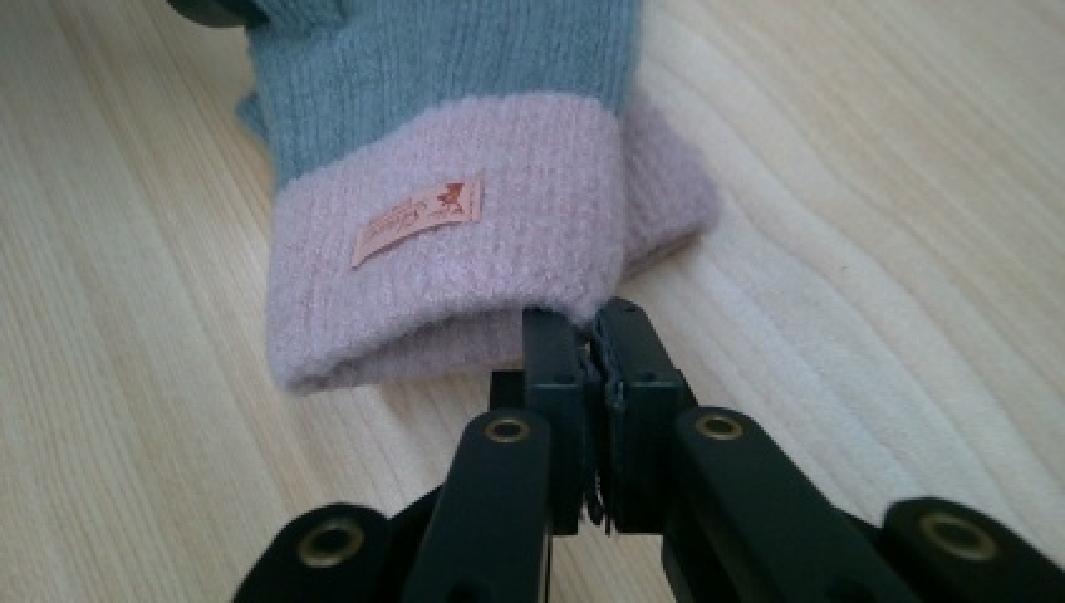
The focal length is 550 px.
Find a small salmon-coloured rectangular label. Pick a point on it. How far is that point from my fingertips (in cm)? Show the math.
Where the fingertips would meet: at (574, 343), depth ≈ 11.2 cm
Small salmon-coloured rectangular label: at (445, 204), depth ≈ 12.0 cm
Ahead = object depth - fingertip depth = 12.0 - 11.2 = 0.8 cm
Right of the fingertips ≈ -2.8 cm
Down from the fingertips ≈ -3.0 cm
Straight-line distance = sqrt(ahead^2 + right^2 + down^2) = sqrt(0.8^2 + (-2.8)^2 + (-3.0)^2) = 4.2 cm
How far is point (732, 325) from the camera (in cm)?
14.3
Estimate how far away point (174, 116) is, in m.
0.169
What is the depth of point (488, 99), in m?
0.131
